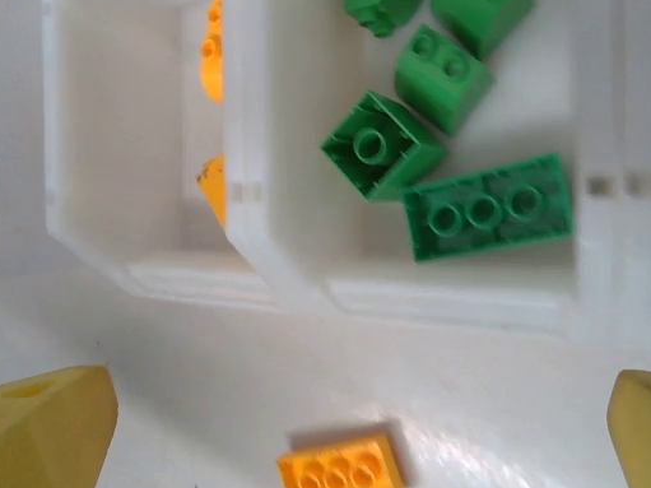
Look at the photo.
Taking the gripper as zero, is the green brick at pixel column 512, row 207's sideways error toward the camera's left or right?
Right.

Asked to hand over the left-hand one of the two as seen in the picture, which would you give, the orange lego at pixel column 348, row 475 or the green brick at pixel column 512, row 207?
The orange lego.

